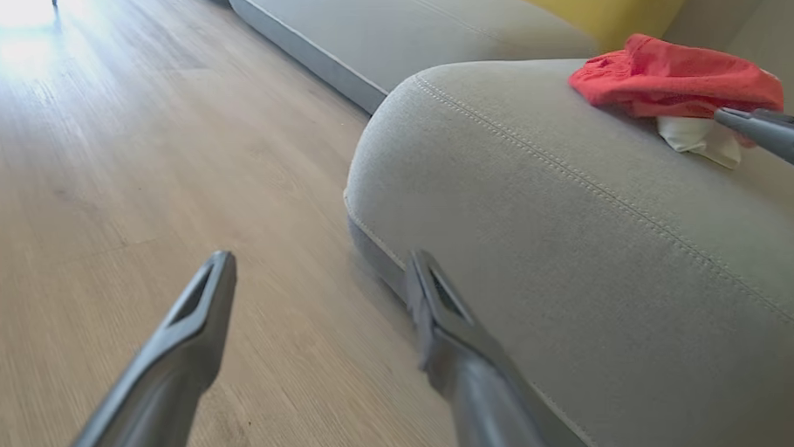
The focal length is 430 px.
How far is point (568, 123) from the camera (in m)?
0.453
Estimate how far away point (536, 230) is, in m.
0.432
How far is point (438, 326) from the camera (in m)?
0.084
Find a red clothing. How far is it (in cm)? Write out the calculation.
Location: (660, 79)
Opposite edges: (671, 115), (686, 47)
Size in the image = sqrt((686 - 671)**2 + (115 - 47)**2) = 70 px
Real size ~ 7.0 cm
Distance = focal length * real size / size in the image = 430 * 7.0 / 70 = 43.0 cm
